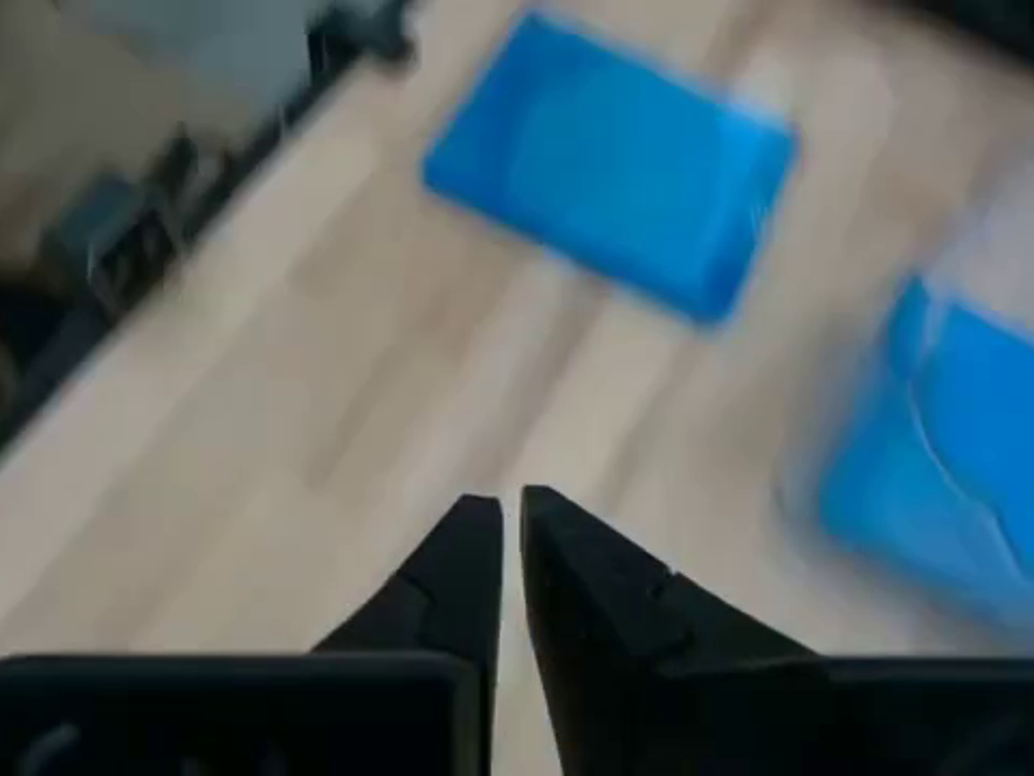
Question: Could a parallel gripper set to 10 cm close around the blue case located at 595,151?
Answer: Nope

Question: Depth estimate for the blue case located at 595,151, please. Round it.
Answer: 0.37 m

